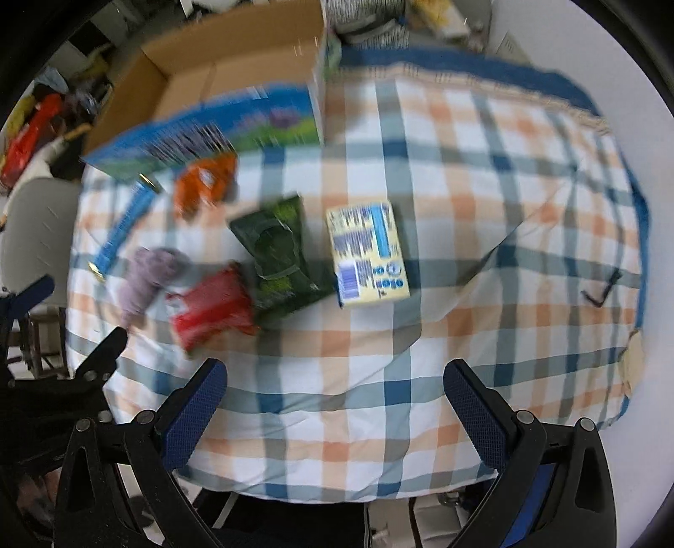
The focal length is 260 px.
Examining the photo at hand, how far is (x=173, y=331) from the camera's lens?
170 mm

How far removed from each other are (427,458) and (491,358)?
87 millimetres

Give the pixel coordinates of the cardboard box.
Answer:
(219,63)

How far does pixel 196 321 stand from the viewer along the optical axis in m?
0.17

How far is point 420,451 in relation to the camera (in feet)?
0.51

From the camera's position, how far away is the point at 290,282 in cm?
16.7

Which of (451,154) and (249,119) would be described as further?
(451,154)

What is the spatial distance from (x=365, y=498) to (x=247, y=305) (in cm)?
17.5

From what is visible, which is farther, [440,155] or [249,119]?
[440,155]

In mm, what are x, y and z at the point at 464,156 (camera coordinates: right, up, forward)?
(99, 99, 164)

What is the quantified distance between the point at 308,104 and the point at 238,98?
0.04m

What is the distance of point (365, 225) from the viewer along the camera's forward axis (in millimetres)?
167

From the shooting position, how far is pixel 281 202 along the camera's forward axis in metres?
0.17

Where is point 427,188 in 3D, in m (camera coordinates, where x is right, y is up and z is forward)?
(0.065, 0.068, 0.165)

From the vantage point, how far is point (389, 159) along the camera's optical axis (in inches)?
6.62

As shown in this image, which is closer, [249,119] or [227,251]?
[249,119]

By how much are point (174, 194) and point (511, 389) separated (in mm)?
311

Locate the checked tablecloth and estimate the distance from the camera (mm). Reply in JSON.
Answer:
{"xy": [421, 295], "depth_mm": 162}

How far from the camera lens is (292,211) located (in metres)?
0.17
